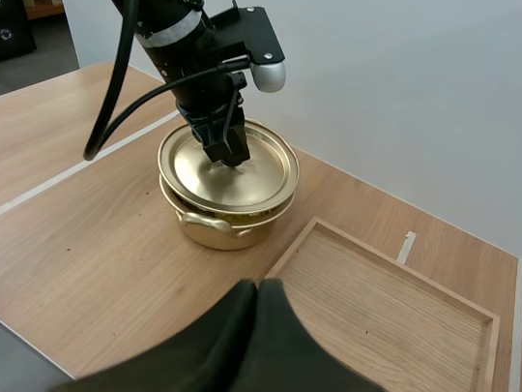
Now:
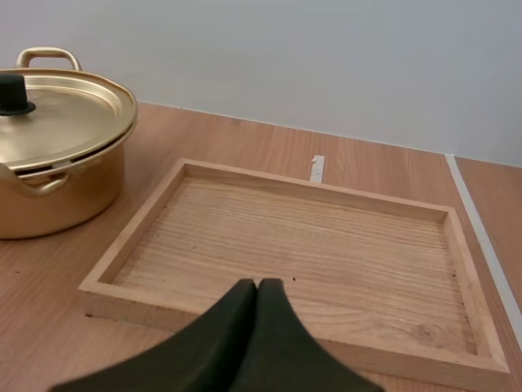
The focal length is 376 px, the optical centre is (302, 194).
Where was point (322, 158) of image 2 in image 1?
[414, 235]
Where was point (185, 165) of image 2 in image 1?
[316, 223]
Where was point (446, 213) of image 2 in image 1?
[491, 319]
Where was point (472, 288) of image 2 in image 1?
[484, 385]
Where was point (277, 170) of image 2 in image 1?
[377, 238]
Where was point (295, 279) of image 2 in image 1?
[367, 332]
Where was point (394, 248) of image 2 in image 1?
[442, 332]
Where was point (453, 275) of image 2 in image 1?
[477, 368]
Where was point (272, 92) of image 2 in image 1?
[391, 171]
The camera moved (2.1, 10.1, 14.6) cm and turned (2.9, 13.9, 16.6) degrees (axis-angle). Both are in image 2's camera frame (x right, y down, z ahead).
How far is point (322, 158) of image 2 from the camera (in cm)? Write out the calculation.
In image 1: (414, 235)
Lens distortion: small
Corrected for the turn = (414, 235) rotated by (-2.9, -13.9, -16.6) degrees = (330, 232)
Shift in y = 232 - 158 = 74 px
Pixels from centre = 232 - 194 = 38 px
Depth = (focal length * move down - pixels from centre * move ahead) / shift = (376 * 10.1 - 38 * 14.6) / 74 = (3797.6 - 554.8) / 74 = 3242.8 / 74 = 43.8 cm
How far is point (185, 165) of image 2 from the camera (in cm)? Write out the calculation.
In image 1: (316, 223)
Lens distortion: small
Corrected for the turn = (316, 223) rotated by (-2.9, -13.9, -16.6) degrees = (236, 251)
Shift in y = 251 - 165 = 86 px
Pixels from centre = 251 - 194 = 57 px
Depth = (focal length * move down - pixels from centre * move ahead) / shift = (376 * 10.1 - 57 * 14.6) / 86 = (3797.6 - 832.2) / 86 = 2965.4 / 86 = 34.5 cm
